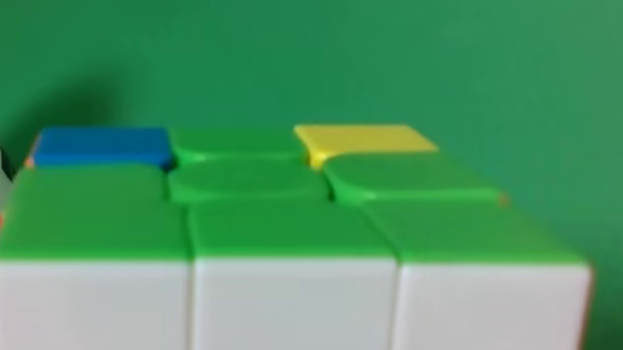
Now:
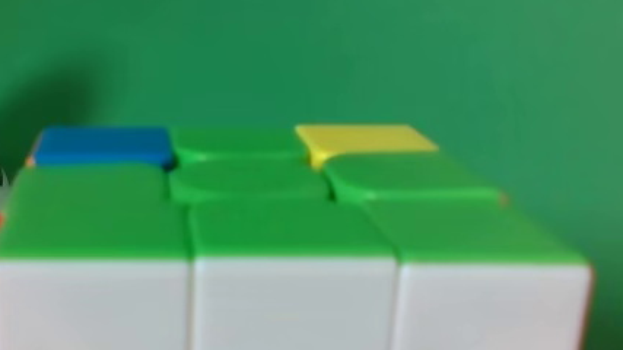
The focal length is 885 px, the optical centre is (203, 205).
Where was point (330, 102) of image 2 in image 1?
[351, 116]
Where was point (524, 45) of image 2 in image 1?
[546, 60]
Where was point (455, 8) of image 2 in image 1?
[477, 22]
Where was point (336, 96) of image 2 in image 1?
[357, 110]
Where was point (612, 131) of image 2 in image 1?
out of view
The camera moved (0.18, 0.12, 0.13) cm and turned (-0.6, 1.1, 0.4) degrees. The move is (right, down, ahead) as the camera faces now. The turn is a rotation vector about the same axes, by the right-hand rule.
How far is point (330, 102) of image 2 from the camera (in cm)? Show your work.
Match in image 1: (351, 116)
Lens distortion: small
With the camera's turn undone = (351, 116) rotated by (0.6, -1.1, -0.4) degrees = (333, 106)
Parallax in y = 106 - 102 = 4 px, too small to triangulate
Depth ≈ 41.9 cm
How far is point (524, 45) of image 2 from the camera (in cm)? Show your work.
Match in image 1: (546, 60)
Lens distortion: small
With the camera's turn undone = (546, 60) rotated by (0.6, -1.1, -0.4) degrees = (526, 49)
Parallax in y = 49 - 45 = 4 px, too small to triangulate
Depth ≈ 41.3 cm
